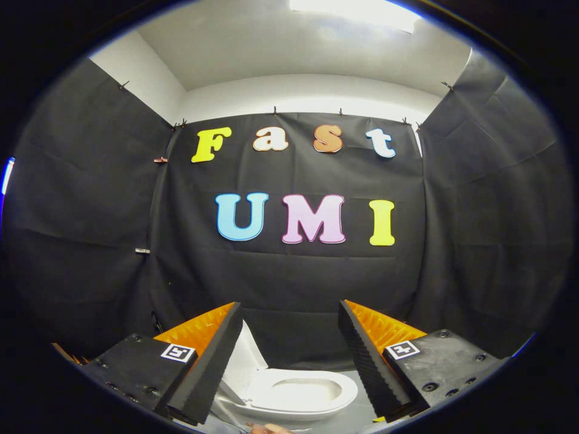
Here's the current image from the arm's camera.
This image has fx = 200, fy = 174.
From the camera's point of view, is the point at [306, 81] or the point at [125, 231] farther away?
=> the point at [306, 81]
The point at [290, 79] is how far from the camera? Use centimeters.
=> 181.8 centimeters
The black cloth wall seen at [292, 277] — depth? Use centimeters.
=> 98.2 centimeters
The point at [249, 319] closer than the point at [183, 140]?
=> yes
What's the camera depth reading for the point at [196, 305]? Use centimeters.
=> 96.0 centimeters
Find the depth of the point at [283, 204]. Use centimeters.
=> 112.1 centimeters
